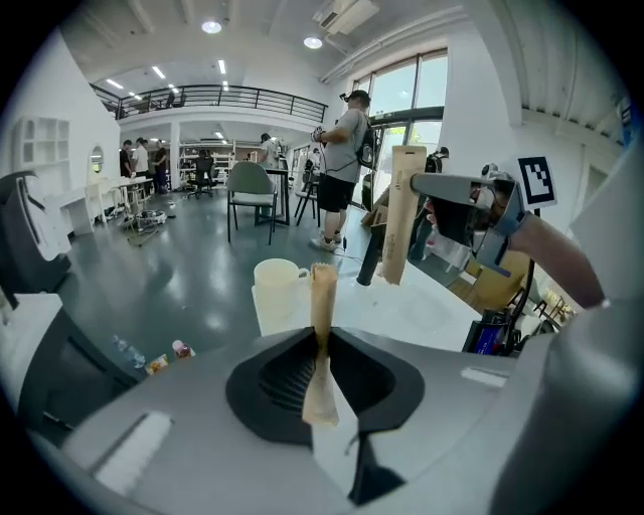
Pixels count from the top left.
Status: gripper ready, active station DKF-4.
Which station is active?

Station DKF-4

Of the cup at pixel (x=277, y=291) and the spot at pixel (x=185, y=293), which one is farther from the camera?

The spot at pixel (x=185, y=293) is further away.

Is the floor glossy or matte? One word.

Glossy

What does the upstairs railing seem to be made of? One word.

Metal

How far is the spot at pixel (x=388, y=144) from the cup at pixel (x=277, y=291)? Roughly is fine.

Straight line: 4.45 metres.

Is the distance from the camera to the spot at pixel (x=202, y=341) smaller than the distance from the camera to the spot at pixel (x=429, y=177)? Reply YES or NO.

NO.

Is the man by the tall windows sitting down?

No, he is standing.

